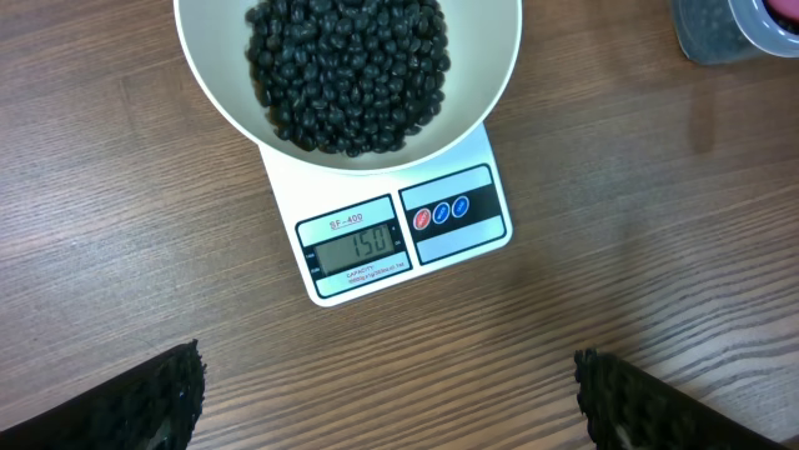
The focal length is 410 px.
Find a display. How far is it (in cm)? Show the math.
Position in the image: (356, 249)
Endpoints: (320, 261), (391, 237)
Size in pixels = sqrt((391 - 320)^2 + (261 - 237)^2) = 75 px
Real size ≈ 5.1 cm
Depth = focal length * real size / size in pixels = 410 * 5.1 / 75 = 27.9 cm
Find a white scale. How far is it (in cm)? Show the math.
Position in the image: (383, 226)
Endpoints: (287, 230), (495, 162)
Size in pixels = sqrt((495 - 287)^2 + (230 - 162)^2) = 219 px
Real size ≈ 15.1 cm
Depth = focal length * real size / size in pixels = 410 * 15.1 / 219 = 28.3 cm
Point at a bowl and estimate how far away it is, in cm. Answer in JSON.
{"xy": [483, 23], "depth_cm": 23.4}
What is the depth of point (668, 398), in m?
0.071
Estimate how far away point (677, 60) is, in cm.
33.3
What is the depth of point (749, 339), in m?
0.341
